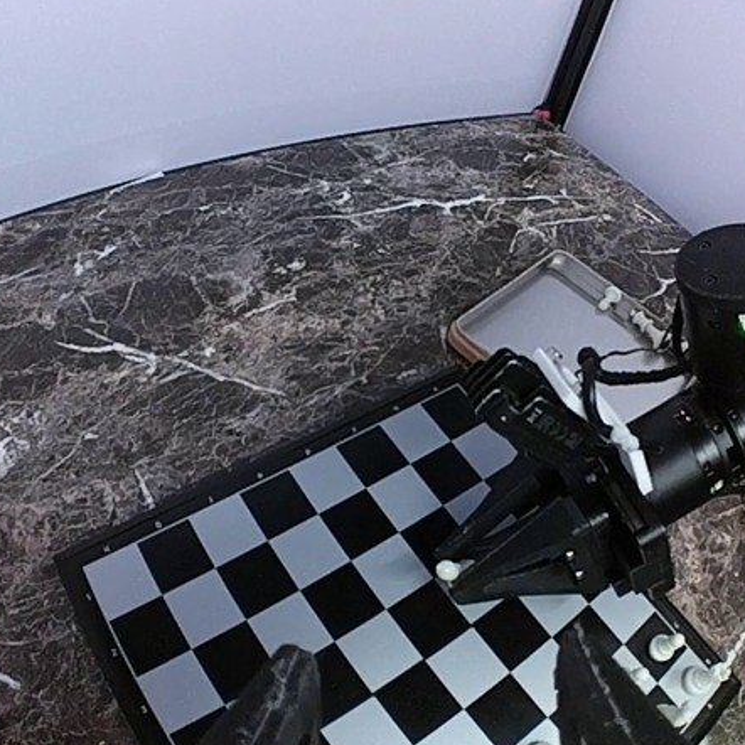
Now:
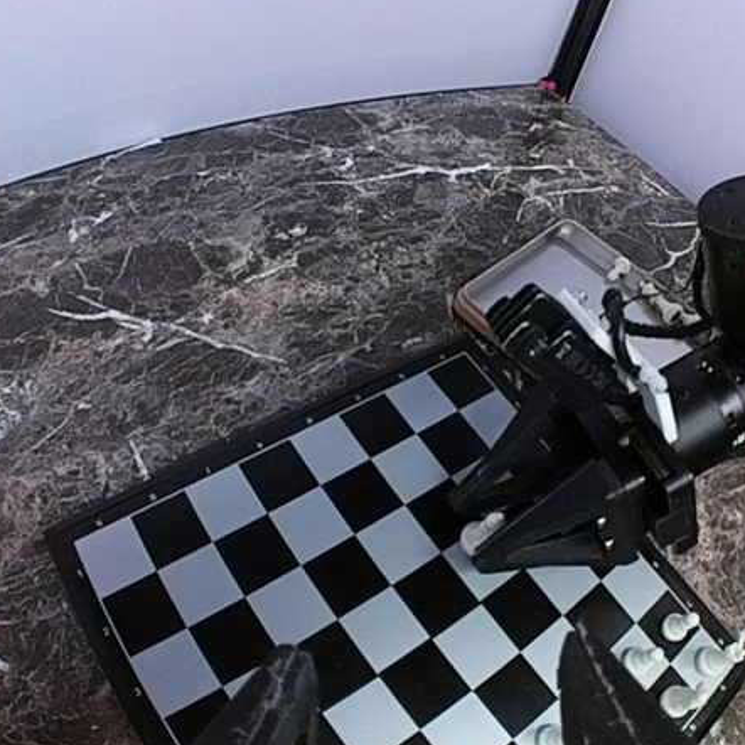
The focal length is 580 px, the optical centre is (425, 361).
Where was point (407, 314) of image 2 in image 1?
[402, 346]
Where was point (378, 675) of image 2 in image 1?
[373, 694]
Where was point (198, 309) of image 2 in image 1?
[200, 342]
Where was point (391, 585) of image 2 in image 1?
[386, 609]
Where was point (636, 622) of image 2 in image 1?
[623, 644]
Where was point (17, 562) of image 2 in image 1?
[28, 585]
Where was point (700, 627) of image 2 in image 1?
[687, 648]
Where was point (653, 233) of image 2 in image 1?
[644, 261]
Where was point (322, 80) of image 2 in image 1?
[320, 113]
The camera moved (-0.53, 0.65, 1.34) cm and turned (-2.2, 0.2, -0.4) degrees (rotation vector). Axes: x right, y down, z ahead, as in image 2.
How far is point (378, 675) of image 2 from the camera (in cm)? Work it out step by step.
In image 1: (373, 694)
Lens distortion: too large to triangulate
Depth by eye: about 23.7 cm
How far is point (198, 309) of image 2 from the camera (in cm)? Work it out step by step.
In image 1: (200, 342)
Lens distortion: too large to triangulate
Depth by eye: about 36.2 cm
